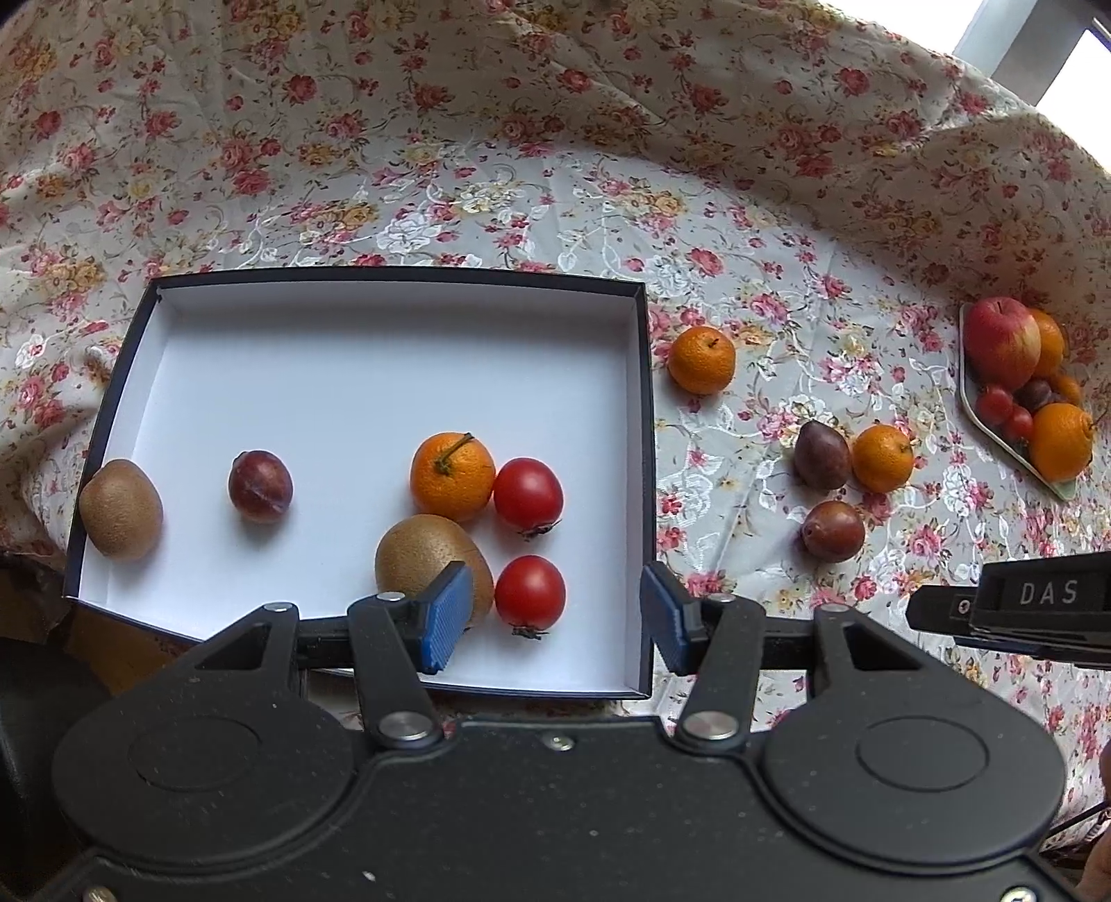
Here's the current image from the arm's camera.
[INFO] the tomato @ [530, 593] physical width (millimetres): 34
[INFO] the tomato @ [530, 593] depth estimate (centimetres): 23
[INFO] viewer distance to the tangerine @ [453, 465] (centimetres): 24
